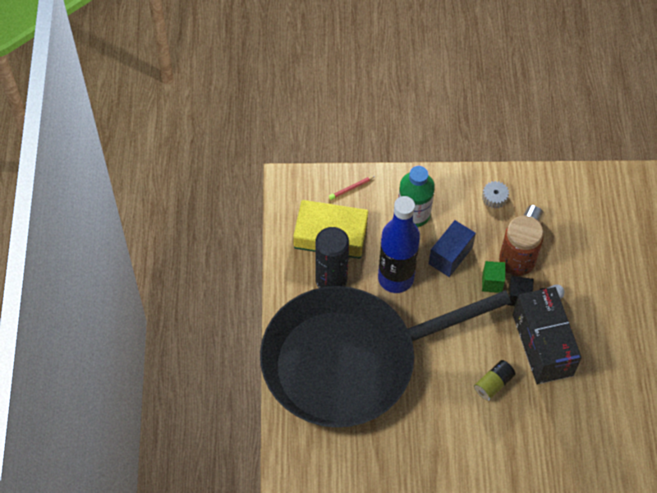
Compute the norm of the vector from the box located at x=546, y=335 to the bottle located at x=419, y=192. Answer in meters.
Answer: 0.3 metres
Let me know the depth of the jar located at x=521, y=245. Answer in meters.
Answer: 2.0 metres
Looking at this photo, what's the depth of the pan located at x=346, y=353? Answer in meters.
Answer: 2.1 metres
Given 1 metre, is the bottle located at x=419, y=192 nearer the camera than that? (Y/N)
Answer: N
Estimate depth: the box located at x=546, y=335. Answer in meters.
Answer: 2.0 metres
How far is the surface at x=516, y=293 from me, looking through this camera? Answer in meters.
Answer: 2.1 metres
